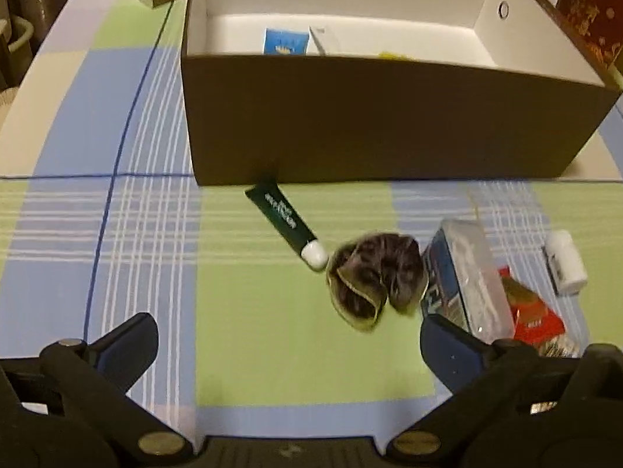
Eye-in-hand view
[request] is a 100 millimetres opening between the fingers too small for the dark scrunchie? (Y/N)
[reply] N
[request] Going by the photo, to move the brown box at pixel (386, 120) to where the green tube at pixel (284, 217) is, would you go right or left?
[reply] Left
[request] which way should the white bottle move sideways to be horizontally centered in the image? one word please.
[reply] Left
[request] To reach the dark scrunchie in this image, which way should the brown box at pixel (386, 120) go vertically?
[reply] Down
